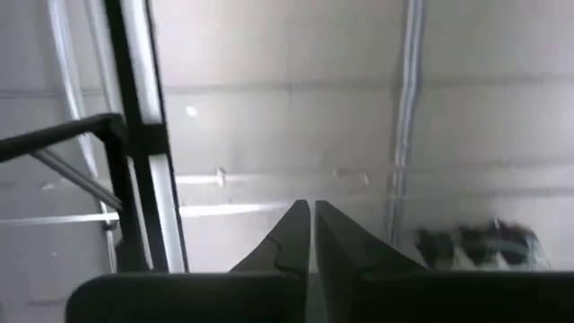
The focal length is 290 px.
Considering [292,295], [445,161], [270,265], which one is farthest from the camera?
[445,161]

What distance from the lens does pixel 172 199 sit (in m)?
1.29

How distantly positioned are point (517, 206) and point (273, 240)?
2.71 meters

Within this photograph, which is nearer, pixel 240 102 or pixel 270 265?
pixel 270 265

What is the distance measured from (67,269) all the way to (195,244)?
1.03 meters

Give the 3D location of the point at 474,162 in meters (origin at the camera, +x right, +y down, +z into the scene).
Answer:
(1.309, 0.000, 1.991)

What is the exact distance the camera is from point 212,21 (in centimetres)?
160.4

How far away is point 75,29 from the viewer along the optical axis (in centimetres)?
162.5

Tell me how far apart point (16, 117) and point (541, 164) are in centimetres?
343.3

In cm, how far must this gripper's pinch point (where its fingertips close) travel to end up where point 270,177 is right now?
187.8

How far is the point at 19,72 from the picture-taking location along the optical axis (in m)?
1.69

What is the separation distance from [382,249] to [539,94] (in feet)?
7.78

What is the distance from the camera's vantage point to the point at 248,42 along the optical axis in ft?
5.44

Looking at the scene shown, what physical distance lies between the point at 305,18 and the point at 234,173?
1.05m

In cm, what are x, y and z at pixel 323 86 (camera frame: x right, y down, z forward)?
(23.4, -47.0, 178.9)

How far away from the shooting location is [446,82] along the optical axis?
5.908 ft

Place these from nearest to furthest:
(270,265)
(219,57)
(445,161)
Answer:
1. (270,265)
2. (219,57)
3. (445,161)

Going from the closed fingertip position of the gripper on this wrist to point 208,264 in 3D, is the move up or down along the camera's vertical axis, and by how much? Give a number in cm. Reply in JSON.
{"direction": "down", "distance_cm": 74.5}

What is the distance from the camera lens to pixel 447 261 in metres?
2.08

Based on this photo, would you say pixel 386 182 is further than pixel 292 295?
Yes

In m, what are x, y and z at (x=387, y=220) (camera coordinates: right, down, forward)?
(0.764, 0.431, 2.180)

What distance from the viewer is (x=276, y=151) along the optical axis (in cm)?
192.7

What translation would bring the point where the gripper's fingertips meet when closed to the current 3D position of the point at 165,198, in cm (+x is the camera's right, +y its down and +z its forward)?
(-53.8, 13.9, 116.5)

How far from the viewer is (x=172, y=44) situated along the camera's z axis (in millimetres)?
1646

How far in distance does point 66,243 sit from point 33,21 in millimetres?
1489

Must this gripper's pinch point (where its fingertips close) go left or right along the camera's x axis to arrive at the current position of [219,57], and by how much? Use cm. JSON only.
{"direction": "left", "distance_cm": 39.5}

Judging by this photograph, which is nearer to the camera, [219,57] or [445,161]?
[219,57]
